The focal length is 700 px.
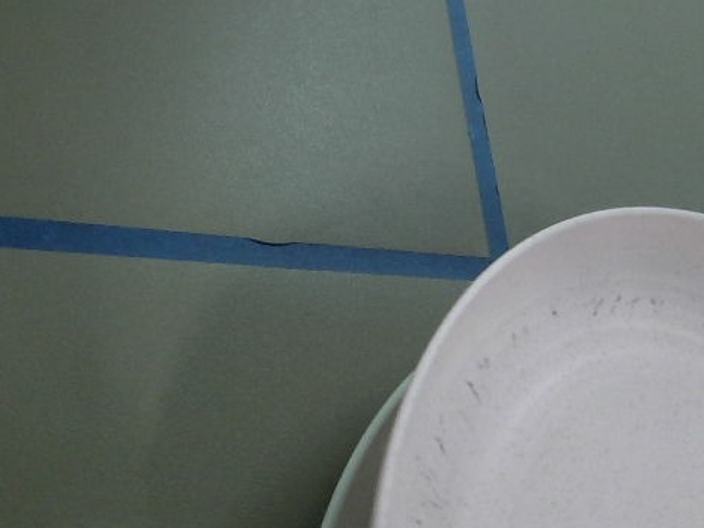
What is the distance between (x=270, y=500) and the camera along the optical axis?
20.7cm

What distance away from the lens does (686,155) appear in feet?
1.098

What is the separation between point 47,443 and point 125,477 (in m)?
0.023

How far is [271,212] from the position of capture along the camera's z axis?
0.237m

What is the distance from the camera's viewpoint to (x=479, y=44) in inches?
11.99

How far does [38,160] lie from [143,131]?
0.114ft

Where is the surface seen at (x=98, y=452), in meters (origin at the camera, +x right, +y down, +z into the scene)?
(-0.069, 0.051, 0.191)

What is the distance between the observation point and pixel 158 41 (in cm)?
24.3

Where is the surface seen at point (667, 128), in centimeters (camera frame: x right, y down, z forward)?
(14.9, -6.4, 33.5)

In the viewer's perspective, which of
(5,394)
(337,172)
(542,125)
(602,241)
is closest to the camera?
(5,394)

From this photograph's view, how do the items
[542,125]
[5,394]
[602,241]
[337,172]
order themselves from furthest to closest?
[542,125]
[337,172]
[602,241]
[5,394]

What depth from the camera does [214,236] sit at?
0.225 meters

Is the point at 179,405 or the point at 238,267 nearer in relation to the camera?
the point at 179,405

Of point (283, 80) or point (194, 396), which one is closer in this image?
point (194, 396)

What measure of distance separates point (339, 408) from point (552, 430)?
0.065 m

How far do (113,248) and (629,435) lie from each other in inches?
6.71

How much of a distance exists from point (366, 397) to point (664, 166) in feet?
0.624

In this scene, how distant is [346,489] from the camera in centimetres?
18.5

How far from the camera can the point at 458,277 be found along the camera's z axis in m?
0.261

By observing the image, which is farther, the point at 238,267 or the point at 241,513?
the point at 238,267

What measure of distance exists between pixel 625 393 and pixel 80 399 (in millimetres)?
166

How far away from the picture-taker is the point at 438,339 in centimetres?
18.0

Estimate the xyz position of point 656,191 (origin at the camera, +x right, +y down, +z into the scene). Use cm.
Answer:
(13.6, -3.3, 31.8)
